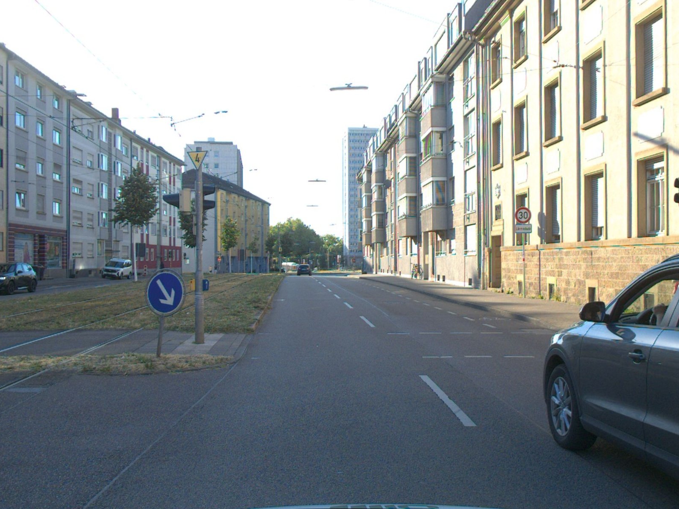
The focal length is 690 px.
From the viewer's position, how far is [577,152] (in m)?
21.5

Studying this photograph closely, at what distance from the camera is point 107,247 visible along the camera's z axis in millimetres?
71747

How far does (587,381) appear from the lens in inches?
210

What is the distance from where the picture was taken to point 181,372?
962cm

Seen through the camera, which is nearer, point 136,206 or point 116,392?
point 116,392

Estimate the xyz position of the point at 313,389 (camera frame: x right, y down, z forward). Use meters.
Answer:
(-0.32, 1.58, 8.43)

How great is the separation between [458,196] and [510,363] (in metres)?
26.8

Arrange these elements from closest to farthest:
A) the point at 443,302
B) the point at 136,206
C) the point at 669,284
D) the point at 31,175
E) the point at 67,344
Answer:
the point at 669,284
the point at 67,344
the point at 443,302
the point at 136,206
the point at 31,175

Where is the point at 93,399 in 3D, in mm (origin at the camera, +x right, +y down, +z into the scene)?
(-2716, 1522, 7599)

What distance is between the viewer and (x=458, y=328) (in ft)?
53.5

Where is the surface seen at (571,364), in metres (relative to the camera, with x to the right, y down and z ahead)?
(1.91, 0.86, 5.62)

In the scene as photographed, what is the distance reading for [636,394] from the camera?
451 cm

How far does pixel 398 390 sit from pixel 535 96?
19401 mm

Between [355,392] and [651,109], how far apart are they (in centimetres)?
1286

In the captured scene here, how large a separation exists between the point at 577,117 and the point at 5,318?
694 inches

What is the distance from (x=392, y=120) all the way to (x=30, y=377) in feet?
182

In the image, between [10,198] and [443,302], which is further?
[10,198]

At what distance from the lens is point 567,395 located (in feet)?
19.2

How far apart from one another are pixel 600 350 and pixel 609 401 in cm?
35

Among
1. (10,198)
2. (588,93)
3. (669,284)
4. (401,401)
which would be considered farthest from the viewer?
(10,198)

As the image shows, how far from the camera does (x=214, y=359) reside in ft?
34.2

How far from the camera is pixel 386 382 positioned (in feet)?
29.5
